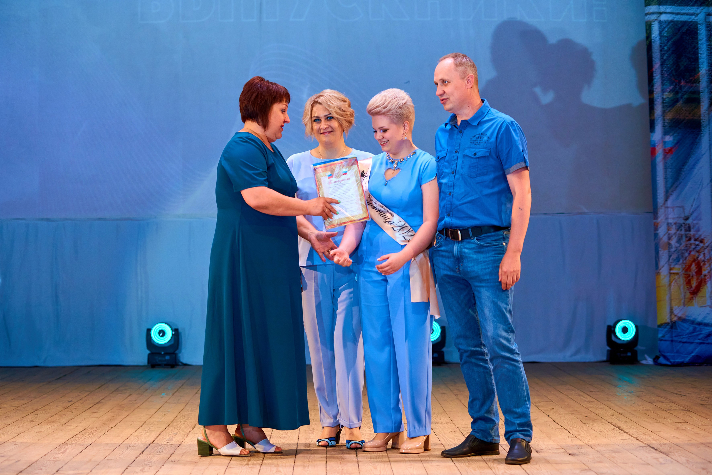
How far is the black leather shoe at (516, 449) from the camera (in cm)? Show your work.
Edge pixels: (505, 457), (531, 457)
Real size parallel to the image plane ≈ 11.6 cm
Size in pixels = 531 − 505 = 26 px
Focal length ≈ 1480 px
Distance from the camera = focal length × real size / size in pixels = 1480 × 11.6 / 26 = 660.3 cm
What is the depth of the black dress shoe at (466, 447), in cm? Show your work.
Edge pixels: (441, 451), (499, 447)
Real size parallel to the image plane ≈ 26.5 cm
Size in pixels = √((499 − 441)² + (451 − 447)²) = 58 px
Distance from the camera = focal length × real size / size in pixels = 1480 × 26.5 / 58 = 676.2 cm
